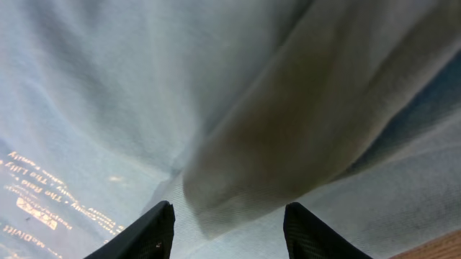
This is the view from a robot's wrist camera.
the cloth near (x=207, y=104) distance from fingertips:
4.6 cm
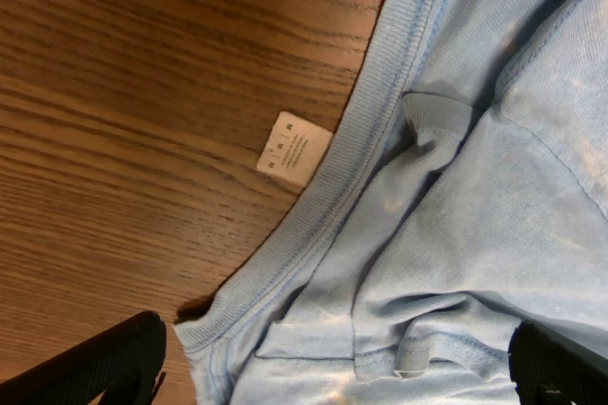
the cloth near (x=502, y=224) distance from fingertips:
8.9 cm
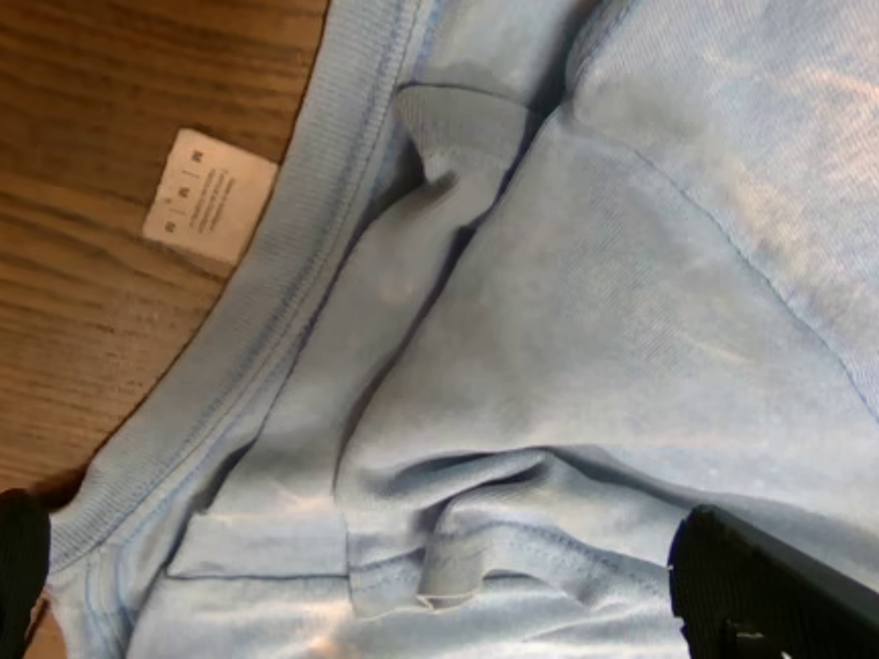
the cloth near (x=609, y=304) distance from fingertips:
8.0 cm
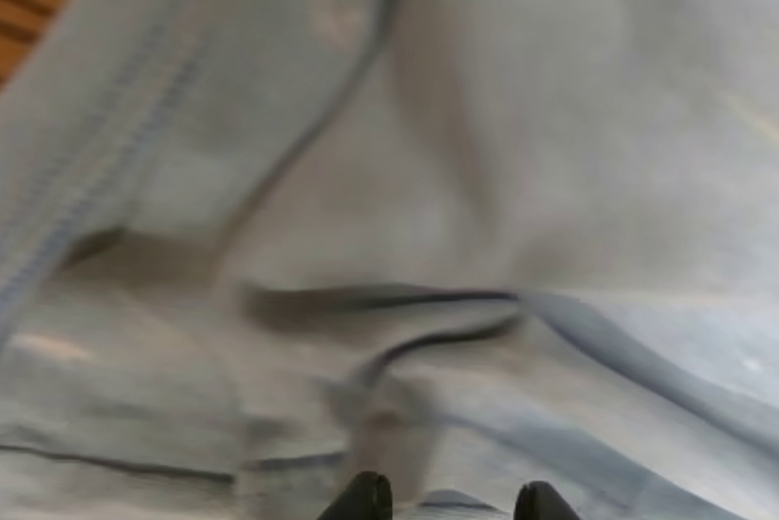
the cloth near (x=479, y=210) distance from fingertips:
5.2 cm
